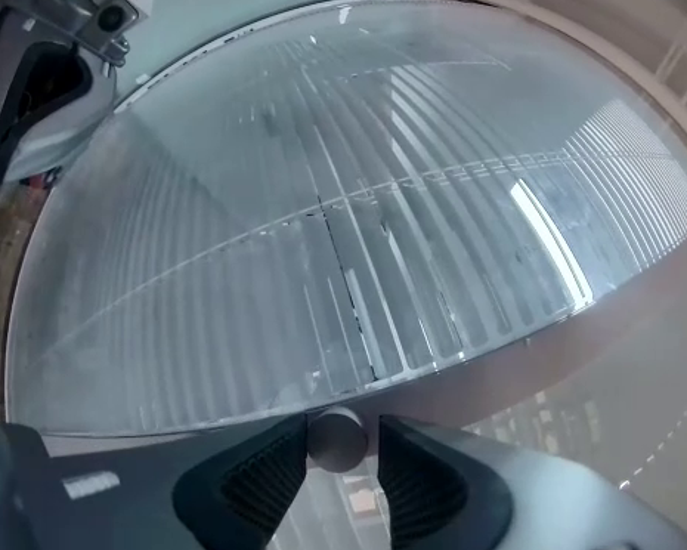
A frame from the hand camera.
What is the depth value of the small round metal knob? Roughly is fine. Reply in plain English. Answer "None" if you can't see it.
Estimated at 0.09 m.
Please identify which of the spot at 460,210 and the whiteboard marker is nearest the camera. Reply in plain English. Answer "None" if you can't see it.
None
